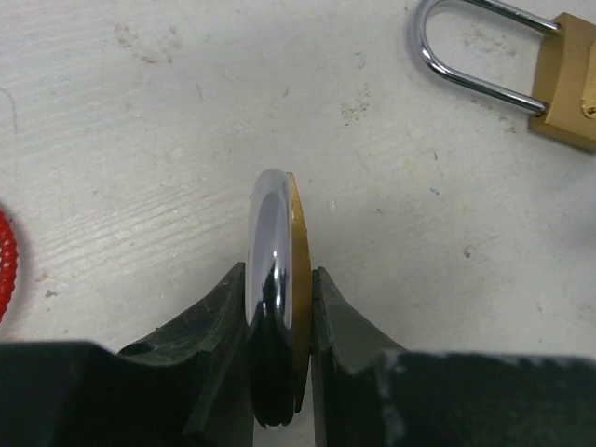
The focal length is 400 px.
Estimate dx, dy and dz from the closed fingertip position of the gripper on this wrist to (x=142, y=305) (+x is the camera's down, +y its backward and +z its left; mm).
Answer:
(13, -3, 54)

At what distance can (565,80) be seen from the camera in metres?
0.18

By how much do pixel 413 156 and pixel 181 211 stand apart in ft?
0.34

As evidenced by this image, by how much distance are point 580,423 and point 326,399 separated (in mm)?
19

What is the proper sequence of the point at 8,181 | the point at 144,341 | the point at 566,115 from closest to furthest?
the point at 144,341
the point at 8,181
the point at 566,115

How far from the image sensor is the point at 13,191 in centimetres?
14.6

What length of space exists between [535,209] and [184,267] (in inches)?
6.40

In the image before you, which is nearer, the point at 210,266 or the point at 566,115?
the point at 210,266

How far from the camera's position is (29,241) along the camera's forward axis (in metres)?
0.15

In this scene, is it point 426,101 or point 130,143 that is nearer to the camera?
point 130,143

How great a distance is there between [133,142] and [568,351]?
0.706ft

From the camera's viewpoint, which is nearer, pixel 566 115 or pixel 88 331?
pixel 88 331

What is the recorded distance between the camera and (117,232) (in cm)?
15.2

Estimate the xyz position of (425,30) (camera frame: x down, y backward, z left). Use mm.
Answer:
(-87, -182, -57)

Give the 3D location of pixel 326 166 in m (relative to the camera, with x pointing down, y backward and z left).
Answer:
(-0.024, -0.171, -0.012)

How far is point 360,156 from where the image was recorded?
17.5 cm

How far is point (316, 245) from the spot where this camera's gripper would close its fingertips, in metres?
0.02

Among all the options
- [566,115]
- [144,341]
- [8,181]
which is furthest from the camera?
[566,115]

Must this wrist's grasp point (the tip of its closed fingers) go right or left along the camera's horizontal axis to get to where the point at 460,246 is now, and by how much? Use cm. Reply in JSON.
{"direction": "right", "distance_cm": 7.8}

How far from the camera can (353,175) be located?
0.17 m

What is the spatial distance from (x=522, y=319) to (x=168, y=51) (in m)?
0.19

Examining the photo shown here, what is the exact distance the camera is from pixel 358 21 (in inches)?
7.06

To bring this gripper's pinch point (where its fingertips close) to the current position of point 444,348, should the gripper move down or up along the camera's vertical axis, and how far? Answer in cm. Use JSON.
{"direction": "down", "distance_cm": 3.6}

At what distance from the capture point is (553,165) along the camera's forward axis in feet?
0.64

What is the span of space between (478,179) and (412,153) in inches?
1.36

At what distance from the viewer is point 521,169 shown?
190mm

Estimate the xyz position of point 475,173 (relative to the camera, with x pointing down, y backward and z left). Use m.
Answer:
(-0.023, -0.185, -0.082)
